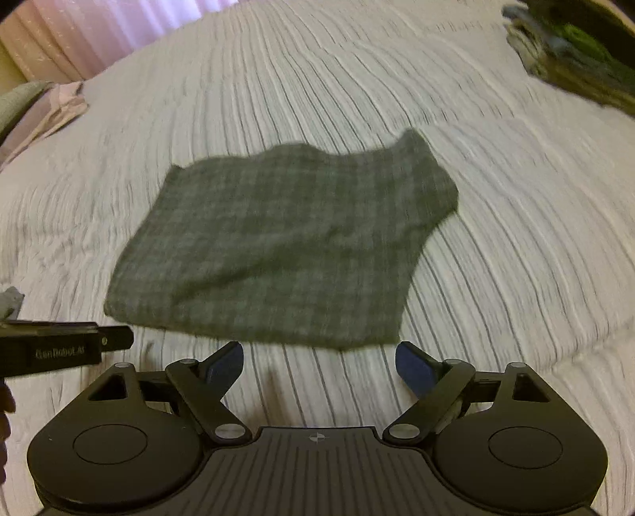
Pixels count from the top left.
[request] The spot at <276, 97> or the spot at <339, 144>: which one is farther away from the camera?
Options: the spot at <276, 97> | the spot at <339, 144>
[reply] the spot at <276, 97>
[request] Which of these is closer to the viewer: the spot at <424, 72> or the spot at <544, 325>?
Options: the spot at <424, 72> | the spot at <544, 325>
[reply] the spot at <544, 325>
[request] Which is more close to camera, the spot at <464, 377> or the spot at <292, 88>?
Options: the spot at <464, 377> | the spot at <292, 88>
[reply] the spot at <464, 377>
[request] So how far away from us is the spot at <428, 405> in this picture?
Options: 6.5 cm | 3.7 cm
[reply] 6.5 cm
